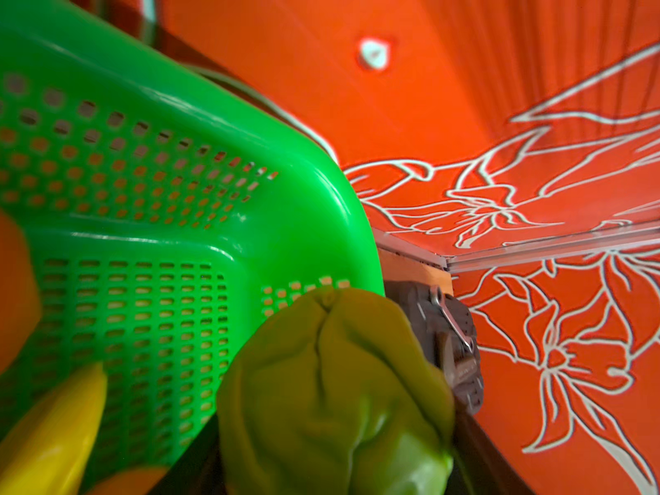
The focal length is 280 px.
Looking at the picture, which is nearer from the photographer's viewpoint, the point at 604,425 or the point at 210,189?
the point at 210,189

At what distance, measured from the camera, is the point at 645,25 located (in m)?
0.137

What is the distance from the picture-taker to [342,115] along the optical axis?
0.635 ft

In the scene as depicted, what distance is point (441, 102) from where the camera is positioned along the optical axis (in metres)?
0.187

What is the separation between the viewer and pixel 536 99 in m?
0.187

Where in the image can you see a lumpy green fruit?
[336,386]

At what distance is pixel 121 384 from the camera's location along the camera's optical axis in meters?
0.143

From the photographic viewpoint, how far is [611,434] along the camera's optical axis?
0.468 m

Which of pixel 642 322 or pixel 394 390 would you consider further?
pixel 642 322

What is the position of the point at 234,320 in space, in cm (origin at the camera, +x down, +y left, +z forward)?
(4.6, 6.5, 19.4)

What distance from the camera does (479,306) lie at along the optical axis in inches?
24.72

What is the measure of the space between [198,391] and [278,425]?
13.1 centimetres

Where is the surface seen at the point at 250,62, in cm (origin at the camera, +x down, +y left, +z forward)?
(-9.6, 4.4, 15.2)

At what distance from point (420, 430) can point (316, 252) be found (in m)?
0.122

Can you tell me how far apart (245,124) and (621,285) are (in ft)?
2.219

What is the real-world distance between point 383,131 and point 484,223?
30.4cm

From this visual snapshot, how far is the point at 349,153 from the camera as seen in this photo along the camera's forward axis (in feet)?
0.782

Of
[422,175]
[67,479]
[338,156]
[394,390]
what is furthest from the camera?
[422,175]
